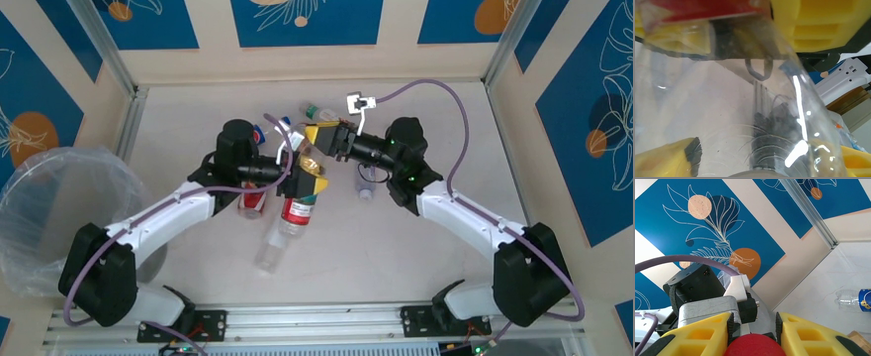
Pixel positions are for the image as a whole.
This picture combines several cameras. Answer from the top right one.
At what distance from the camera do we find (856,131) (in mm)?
1526

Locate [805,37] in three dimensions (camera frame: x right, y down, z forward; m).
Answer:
(0.013, -0.013, 0.041)

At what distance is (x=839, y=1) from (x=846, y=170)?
2.28 inches

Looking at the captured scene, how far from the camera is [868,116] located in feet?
4.870

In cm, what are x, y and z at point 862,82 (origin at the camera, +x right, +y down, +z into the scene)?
(23.8, -1.3, 35.9)

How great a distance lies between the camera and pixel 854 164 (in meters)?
0.071

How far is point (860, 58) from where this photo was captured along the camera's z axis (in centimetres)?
36.3

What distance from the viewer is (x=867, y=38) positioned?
3.8 cm

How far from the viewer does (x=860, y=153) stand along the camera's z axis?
0.232 ft

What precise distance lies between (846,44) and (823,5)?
21 millimetres

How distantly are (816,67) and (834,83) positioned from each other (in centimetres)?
21.7

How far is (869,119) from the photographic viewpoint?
4.869 ft

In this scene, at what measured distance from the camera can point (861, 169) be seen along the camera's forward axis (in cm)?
5.9

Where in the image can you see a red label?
[705,3]

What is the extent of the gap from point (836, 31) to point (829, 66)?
18.1cm
